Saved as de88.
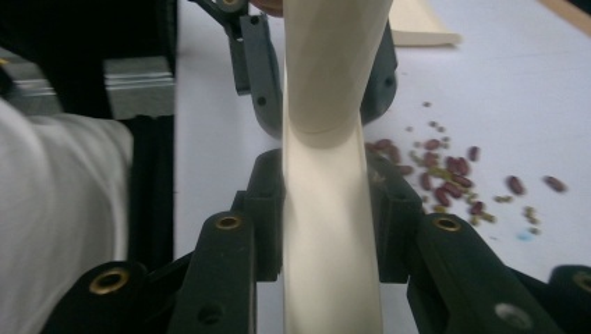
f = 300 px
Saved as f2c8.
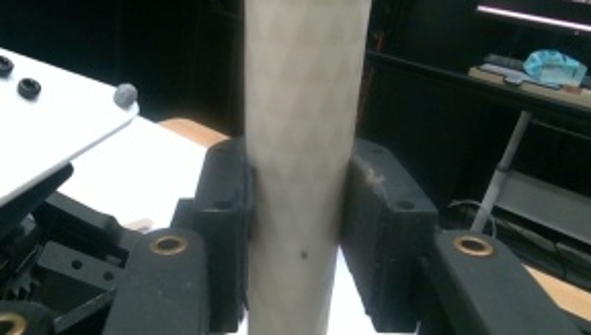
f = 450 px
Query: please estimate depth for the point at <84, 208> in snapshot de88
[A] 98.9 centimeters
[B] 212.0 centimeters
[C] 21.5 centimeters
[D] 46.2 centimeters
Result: [C]
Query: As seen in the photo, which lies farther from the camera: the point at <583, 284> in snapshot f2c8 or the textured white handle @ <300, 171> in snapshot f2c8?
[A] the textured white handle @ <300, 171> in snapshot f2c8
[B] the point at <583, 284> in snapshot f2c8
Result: [B]
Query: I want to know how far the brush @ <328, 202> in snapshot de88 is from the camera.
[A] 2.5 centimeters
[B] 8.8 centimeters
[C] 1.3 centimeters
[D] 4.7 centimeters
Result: [B]
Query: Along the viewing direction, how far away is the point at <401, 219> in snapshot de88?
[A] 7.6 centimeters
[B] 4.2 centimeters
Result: [A]
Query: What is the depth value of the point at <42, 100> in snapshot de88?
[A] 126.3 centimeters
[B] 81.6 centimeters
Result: [A]
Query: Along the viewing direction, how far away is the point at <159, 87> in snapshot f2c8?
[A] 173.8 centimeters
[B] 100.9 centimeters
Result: [A]
